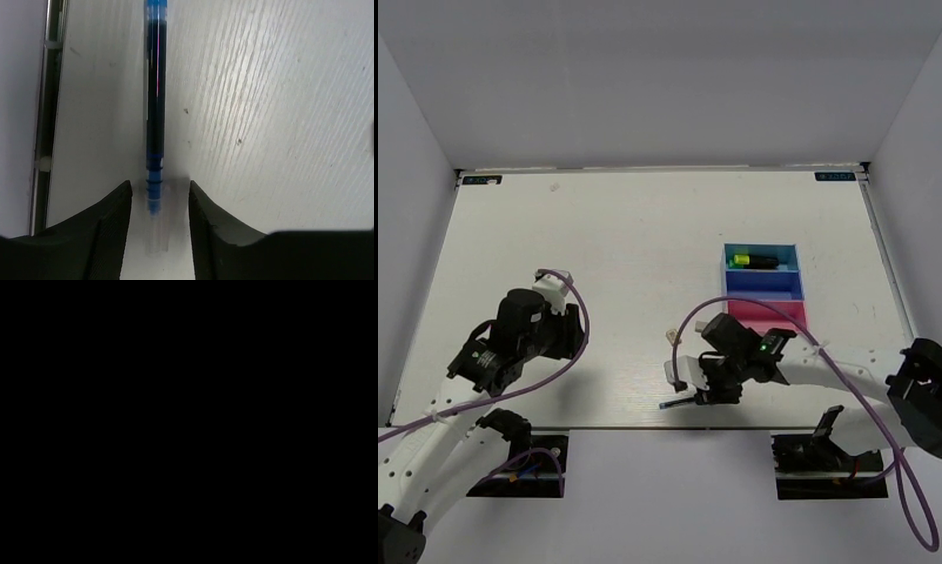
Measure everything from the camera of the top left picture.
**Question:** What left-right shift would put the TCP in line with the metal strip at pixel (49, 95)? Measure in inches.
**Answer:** Left 2 in.

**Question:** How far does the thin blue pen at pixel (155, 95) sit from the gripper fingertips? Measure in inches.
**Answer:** 2 in.

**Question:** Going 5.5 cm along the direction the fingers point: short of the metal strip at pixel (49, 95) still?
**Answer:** No.

